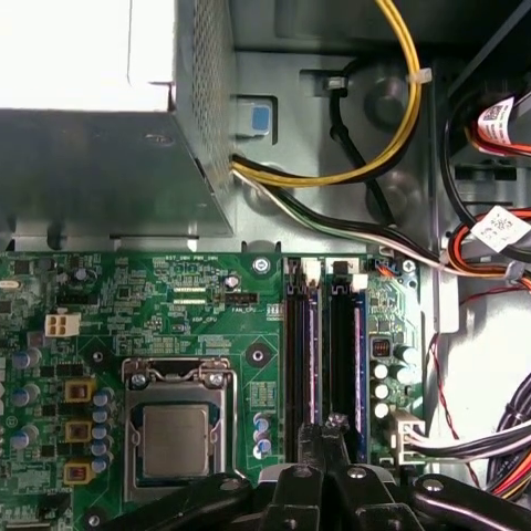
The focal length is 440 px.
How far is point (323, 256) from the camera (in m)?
0.22
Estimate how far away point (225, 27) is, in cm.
16.0
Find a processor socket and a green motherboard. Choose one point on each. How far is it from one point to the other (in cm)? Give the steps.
Processor socket: pixel (176, 437), depth ≈ 20.1 cm
Green motherboard: pixel (107, 309), depth ≈ 20.8 cm
Difference across the image ≈ 6.8 cm
Depth difference = 20.8 - 20.1 = 0.7 cm
Distance = √(difference across the image² + depth difference²) = √(6.8² + 0.7²) = 6.8 cm
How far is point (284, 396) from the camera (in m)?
0.21
